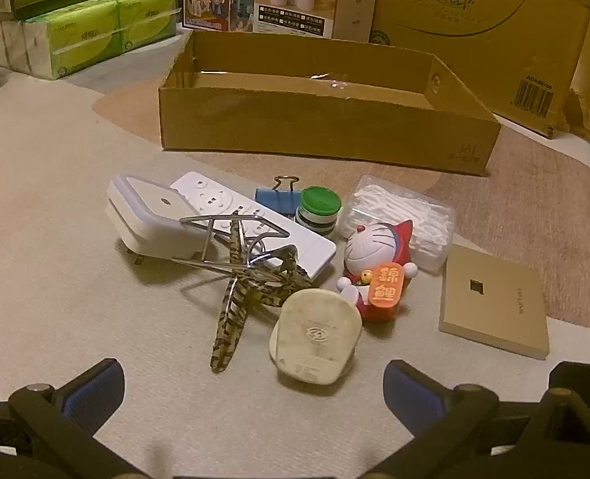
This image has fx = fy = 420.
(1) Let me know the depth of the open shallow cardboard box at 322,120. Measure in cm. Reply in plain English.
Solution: Close to 37.8 cm.
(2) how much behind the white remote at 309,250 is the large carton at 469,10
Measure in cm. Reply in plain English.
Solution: The large carton at 469,10 sits 23.1 cm further back.
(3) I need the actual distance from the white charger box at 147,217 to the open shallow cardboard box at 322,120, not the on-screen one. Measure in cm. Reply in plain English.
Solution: My estimate is 20.2 cm.
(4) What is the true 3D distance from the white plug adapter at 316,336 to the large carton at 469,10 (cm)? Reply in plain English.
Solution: They're about 54.6 cm apart.
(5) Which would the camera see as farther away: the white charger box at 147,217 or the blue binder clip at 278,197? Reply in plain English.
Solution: The blue binder clip is farther.
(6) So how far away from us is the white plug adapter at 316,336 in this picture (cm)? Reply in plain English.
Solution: Roughly 22.0 cm from the viewpoint.
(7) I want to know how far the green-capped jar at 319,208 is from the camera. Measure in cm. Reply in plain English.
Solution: It's roughly 29.9 cm from the lens.
